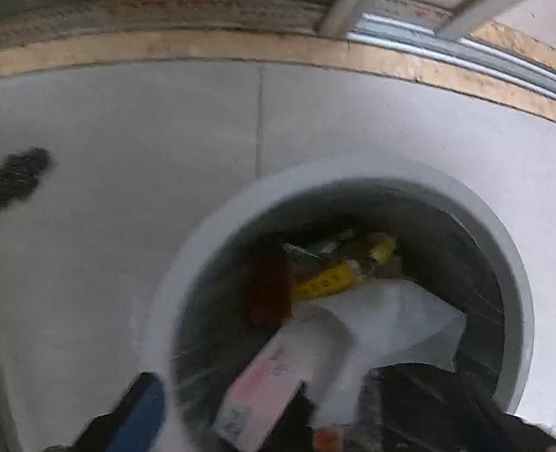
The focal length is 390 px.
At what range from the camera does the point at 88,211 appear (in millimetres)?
456

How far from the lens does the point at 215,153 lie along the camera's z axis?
485 millimetres

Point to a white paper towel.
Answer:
(396, 325)

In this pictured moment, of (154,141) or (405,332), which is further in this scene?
(154,141)

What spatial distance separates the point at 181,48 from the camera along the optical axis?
1.547ft

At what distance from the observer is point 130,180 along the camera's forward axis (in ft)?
1.527

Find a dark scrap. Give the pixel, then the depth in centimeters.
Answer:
[4, 181], 42.4 centimeters

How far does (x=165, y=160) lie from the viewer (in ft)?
1.553

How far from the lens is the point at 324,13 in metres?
0.443

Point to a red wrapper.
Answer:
(269,291)

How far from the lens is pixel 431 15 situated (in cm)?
46.6

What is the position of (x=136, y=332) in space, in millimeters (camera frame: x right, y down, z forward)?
(-187, 135, 467)

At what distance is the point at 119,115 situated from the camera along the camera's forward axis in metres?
0.461

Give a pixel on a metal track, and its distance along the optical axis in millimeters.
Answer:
(459, 49), 528 millimeters

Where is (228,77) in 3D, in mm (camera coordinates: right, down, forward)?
(-67, -200, 486)

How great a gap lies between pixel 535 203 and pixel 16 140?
825 millimetres

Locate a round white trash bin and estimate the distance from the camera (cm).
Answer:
(516,269), 22.3 cm

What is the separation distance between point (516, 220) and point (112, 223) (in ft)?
2.041

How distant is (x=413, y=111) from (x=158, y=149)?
0.363 m

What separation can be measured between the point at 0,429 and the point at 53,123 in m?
0.410

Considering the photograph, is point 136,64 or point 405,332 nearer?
point 405,332
